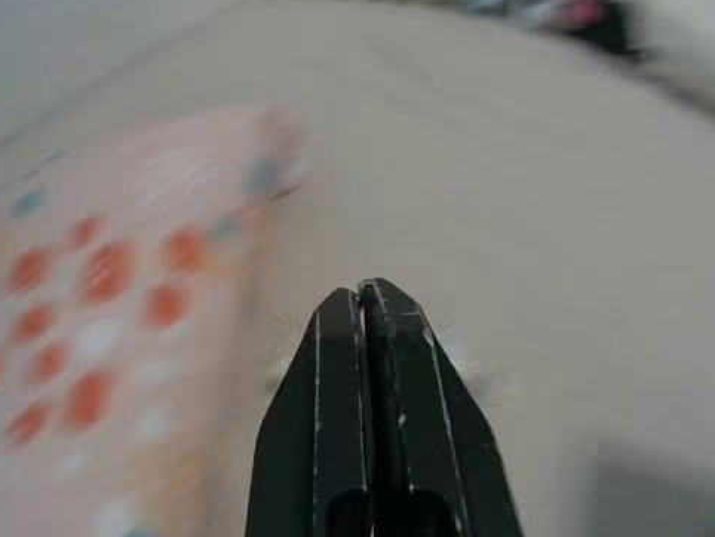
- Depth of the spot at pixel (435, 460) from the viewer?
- approximately 2.7 inches
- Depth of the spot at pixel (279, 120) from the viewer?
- approximately 21.3 inches
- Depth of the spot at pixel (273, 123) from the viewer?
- approximately 20.7 inches
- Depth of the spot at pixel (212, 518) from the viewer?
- approximately 16.4 inches
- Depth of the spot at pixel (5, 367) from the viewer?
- approximately 14.5 inches
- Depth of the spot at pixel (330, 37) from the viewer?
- approximately 31.1 inches
